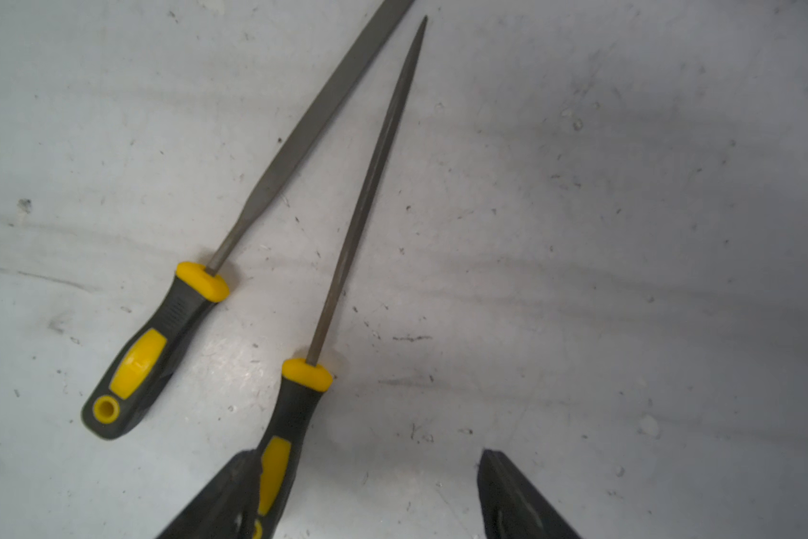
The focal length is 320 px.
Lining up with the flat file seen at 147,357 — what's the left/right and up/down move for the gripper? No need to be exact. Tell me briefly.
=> 7 centimeters left and 2 centimeters up.
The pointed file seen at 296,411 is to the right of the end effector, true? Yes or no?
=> No
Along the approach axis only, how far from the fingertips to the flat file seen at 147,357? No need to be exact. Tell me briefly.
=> Roughly 2 centimeters.
